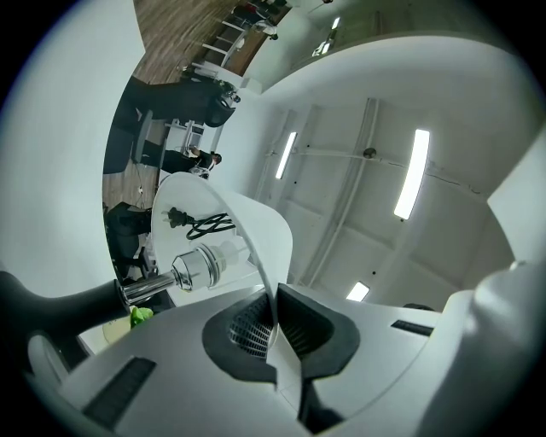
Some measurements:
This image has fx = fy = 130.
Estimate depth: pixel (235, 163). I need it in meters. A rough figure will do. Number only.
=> 3.5
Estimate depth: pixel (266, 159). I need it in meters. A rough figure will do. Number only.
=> 3.9
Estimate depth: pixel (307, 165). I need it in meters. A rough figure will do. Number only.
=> 3.2
